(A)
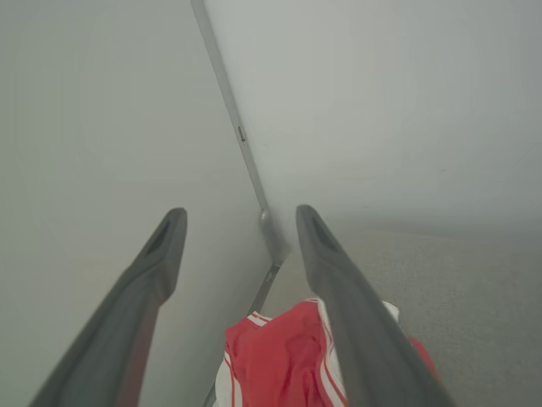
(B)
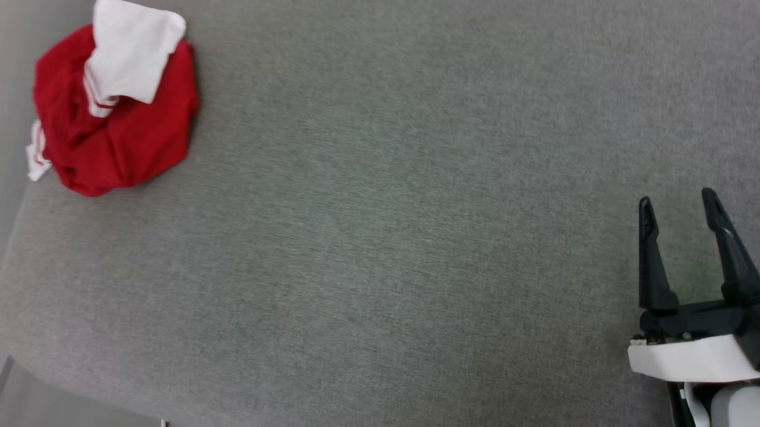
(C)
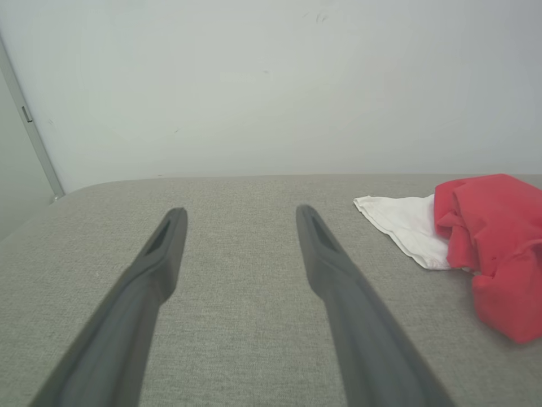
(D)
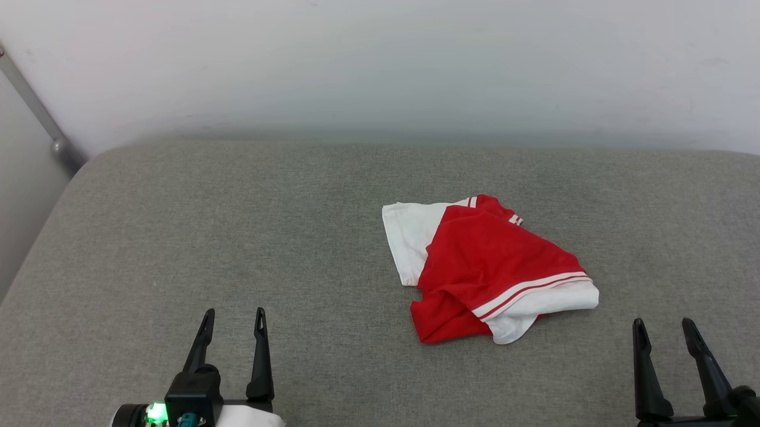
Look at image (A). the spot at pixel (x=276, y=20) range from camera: 0.42 meters
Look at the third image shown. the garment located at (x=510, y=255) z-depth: 0.21 meters
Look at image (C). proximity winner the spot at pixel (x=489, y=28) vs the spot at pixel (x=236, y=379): the spot at pixel (x=236, y=379)
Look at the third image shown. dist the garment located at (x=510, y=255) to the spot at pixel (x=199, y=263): 0.27 meters
